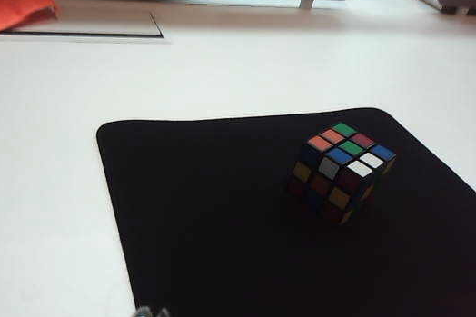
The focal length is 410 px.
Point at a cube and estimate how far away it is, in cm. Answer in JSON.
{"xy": [340, 169], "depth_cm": 33.2}
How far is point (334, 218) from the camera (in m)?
0.354
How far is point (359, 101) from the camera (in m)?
0.548
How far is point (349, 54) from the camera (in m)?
0.665
